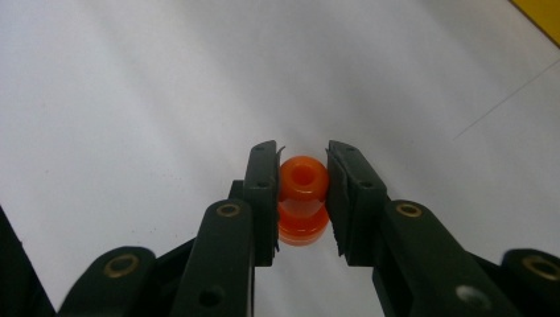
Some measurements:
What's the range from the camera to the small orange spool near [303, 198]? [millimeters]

roughly 91 millimeters

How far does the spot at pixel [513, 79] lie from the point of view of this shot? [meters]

roughly 0.147 meters

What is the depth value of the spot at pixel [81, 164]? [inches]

roughly 6.0 inches

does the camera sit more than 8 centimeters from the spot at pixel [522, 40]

yep

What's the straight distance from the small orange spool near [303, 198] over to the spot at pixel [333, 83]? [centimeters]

roughly 8.3 centimeters

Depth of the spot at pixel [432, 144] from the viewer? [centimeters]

roughly 14.4 centimeters

